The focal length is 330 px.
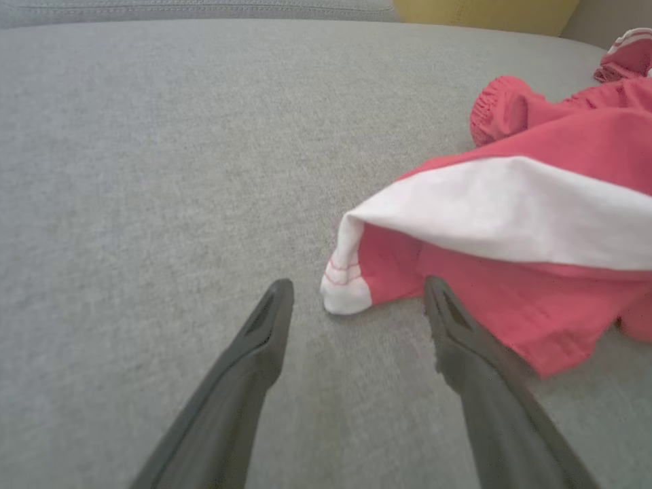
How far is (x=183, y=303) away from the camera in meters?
0.12

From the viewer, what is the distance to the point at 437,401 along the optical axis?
11.1 cm

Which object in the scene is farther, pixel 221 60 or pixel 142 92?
pixel 221 60

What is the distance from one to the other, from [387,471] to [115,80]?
0.770 feet

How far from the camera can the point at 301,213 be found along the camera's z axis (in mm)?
149

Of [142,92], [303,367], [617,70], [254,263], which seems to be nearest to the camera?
[303,367]

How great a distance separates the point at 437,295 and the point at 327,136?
0.398 ft

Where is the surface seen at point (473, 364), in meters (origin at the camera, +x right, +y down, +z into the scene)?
(0.033, 0.027, 0.071)

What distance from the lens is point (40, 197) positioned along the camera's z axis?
139 millimetres

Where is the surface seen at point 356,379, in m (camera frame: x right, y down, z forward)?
(0.011, 0.046, 0.112)

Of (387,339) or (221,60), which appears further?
(221,60)

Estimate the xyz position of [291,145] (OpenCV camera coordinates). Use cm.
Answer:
(-1.8, -5.1, 17.5)

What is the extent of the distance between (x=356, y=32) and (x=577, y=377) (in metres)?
0.31

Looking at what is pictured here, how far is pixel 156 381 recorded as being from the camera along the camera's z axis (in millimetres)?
104

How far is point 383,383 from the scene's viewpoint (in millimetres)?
112

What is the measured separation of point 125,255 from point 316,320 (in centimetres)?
7.5

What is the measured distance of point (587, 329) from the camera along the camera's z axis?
10.0cm

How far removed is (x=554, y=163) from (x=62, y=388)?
7.01 inches

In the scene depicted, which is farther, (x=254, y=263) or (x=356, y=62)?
(x=356, y=62)

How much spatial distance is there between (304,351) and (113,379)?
0.06 metres

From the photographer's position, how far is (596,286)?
0.10 m

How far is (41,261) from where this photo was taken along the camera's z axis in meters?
0.12

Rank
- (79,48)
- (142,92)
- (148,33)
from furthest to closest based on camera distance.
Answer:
(148,33), (79,48), (142,92)
